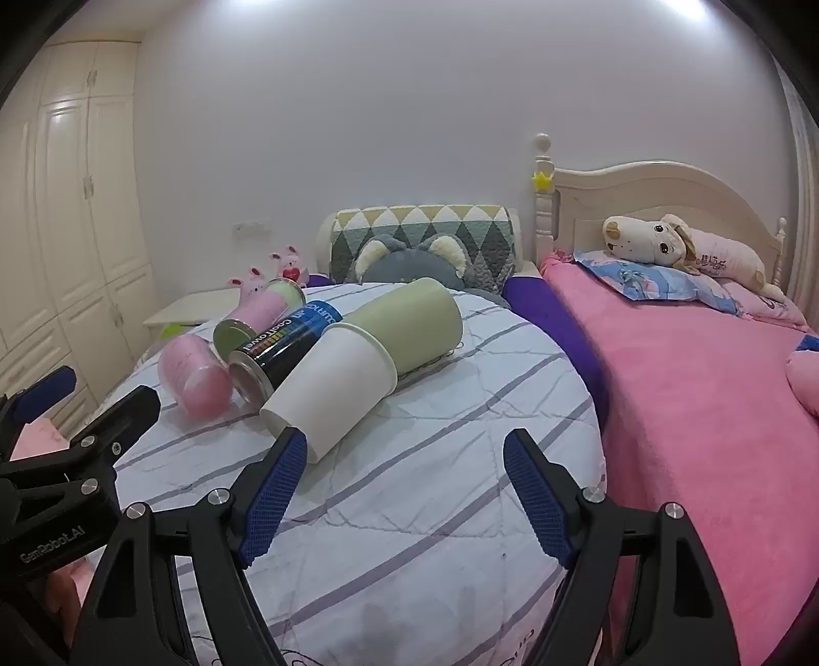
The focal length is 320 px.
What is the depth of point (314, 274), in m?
1.164
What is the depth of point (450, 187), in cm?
112.8
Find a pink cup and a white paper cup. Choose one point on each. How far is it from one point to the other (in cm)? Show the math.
Pink cup: at (192, 371), depth: about 23.0 cm
White paper cup: at (342, 378), depth: about 21.2 cm
Difference across the image: about 14.2 cm
Depth difference = 23.0 - 21.2 = 1.8 cm
Straight-line distance = sqrt(difference across the image^2 + depth difference^2) = sqrt(14.2^2 + 1.8^2) = 14.3 cm
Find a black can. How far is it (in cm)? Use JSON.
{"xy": [260, 363], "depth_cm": 23.3}
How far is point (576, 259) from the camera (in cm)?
107.9
